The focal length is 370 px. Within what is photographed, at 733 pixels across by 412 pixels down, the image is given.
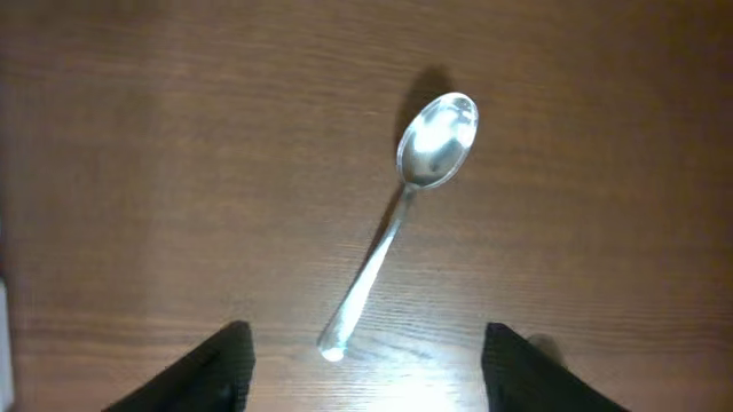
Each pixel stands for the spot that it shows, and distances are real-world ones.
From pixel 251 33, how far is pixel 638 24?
0.872 feet

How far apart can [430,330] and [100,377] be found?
21.8 cm

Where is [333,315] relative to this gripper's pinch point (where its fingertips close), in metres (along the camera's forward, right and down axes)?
(0.158, -0.020, 0.040)

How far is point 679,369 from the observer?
30.9 centimetres

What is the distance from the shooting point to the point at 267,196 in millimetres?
235

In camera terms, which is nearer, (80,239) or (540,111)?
(80,239)

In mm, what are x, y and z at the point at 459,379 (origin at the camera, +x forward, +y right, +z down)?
(276, 72, 131)

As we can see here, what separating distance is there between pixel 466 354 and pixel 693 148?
0.235 m

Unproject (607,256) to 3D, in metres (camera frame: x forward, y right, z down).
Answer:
(0.283, 0.187, 0.040)

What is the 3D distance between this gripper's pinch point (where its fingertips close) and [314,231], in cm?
15.2

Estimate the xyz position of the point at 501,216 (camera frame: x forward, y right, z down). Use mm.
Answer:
(263, 98, 9)

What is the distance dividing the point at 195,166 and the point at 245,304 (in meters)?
0.094

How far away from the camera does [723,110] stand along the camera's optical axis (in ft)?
0.924

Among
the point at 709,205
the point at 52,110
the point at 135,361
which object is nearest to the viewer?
the point at 52,110

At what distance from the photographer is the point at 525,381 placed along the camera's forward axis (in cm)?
7.0

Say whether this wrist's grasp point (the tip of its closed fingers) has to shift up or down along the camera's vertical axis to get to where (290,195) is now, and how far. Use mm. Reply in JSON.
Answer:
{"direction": "up", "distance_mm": 41}

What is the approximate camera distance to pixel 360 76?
0.766 ft

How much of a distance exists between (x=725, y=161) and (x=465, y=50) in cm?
23.1

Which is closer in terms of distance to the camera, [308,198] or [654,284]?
[308,198]

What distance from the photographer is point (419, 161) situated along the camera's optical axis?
242 millimetres

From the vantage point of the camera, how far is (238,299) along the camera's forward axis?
0.241 meters

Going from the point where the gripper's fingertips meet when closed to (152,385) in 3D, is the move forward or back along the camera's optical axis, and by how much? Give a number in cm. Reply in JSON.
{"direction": "back", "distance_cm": 3.3}

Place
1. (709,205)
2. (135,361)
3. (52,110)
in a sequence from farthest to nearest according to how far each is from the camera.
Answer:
(709,205), (135,361), (52,110)

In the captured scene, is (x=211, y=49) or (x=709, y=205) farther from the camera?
(x=709, y=205)

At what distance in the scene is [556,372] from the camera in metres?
0.066

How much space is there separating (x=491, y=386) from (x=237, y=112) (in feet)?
0.656

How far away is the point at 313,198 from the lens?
0.239 metres
